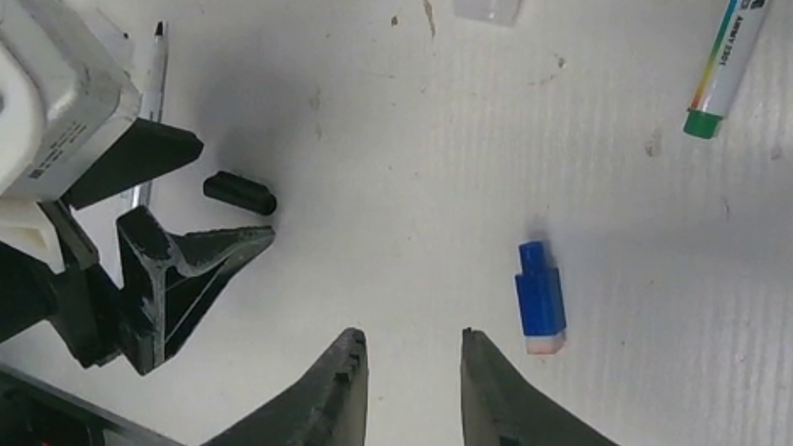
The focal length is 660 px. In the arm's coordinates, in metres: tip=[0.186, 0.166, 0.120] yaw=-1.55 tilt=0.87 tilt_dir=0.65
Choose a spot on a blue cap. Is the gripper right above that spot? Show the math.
Blue cap: at (541, 280)
Where the gripper would land: (585, 262)
Offset right in the picture ≈ -0.012 m
Offset up in the picture ≈ -0.007 m
Picture right, in the arm's axes = (cos(yaw), sin(yaw)) = (cos(-1.55), sin(-1.55)) = (0.021, -1.000)
Picture up, in the arm's axes = (-sin(yaw), cos(yaw)) = (1.000, 0.021)
Move = offset right * picture right + offset up * picture up = -0.012 * (0.021, -1.000) + (-0.007) * (1.000, 0.021) = (-0.007, 0.012) m
Goal = tip + move = (0.186, 0.166) + (-0.007, 0.012) = (0.179, 0.178) m
Distance to move = sqrt((-0.007)^2 + 0.012^2) = 0.014 m
Lined up (within 0.02 m)? 0.014 < 0.02, so yes
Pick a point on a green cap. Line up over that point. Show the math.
Green cap: at (702, 124)
Where the gripper would land: (585, 262)
Offset right in the picture ≈ 0.037 m
Offset up in the picture ≈ 0.048 m
Picture right, in the arm's axes = (cos(yaw), sin(yaw)) = (cos(-1.55), sin(-1.55)) = (0.021, -1.000)
Picture up, in the arm's axes = (-sin(yaw), cos(yaw)) = (1.000, 0.021)
Move = offset right * picture right + offset up * picture up = 0.037 * (0.021, -1.000) + 0.048 * (1.000, 0.021) = (0.049, -0.036) m
Goal = tip + move = (0.186, 0.166) + (0.049, -0.036) = (0.235, 0.130) m
Distance to move = sqrt(0.049^2 + (-0.036)^2) = 0.061 m
Already lined up (within 0.02 m)? 0.061 >= 0.02, so no
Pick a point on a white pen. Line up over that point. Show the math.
White pen: at (160, 51)
Where the gripper would land: (585, 262)
Offset right in the picture ≈ -0.234 m
Offset up in the picture ≈ 0.083 m
Picture right, in the arm's axes = (cos(yaw), sin(yaw)) = (cos(-1.55), sin(-1.55)) = (0.021, -1.000)
Picture up, in the arm's axes = (-sin(yaw), cos(yaw)) = (1.000, 0.021)
Move = offset right * picture right + offset up * picture up = -0.234 * (0.021, -1.000) + 0.083 * (1.000, 0.021) = (0.078, 0.236) m
Goal = tip + move = (0.186, 0.166) + (0.078, 0.236) = (0.264, 0.402) m
Distance to move = sqrt(0.078^2 + 0.236^2) = 0.249 m
Already lined up (within 0.02 m)? 0.249 >= 0.02, so no
